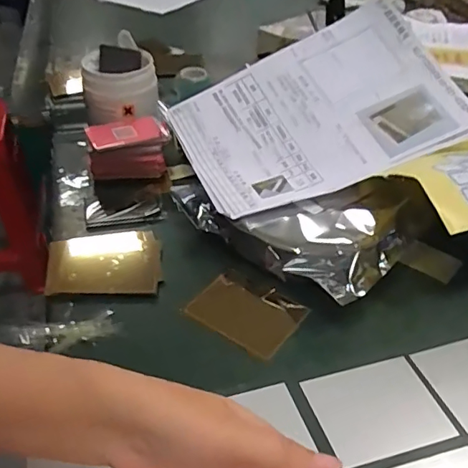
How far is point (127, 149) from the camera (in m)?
0.592
